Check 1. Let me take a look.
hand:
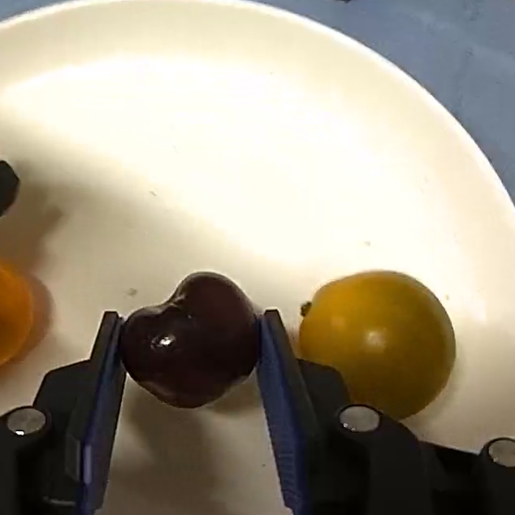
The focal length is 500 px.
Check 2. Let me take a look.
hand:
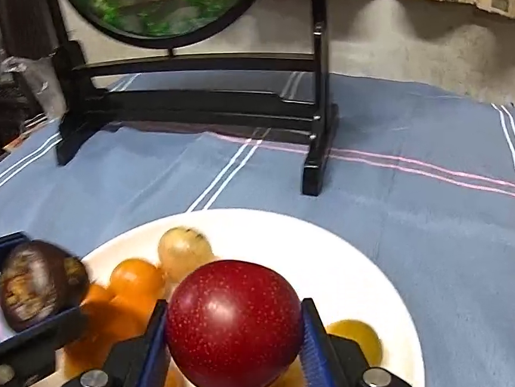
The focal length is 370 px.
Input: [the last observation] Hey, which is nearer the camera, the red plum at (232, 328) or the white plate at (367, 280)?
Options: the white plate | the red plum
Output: the red plum
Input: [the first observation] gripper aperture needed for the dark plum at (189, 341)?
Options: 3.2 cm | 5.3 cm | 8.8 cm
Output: 3.2 cm
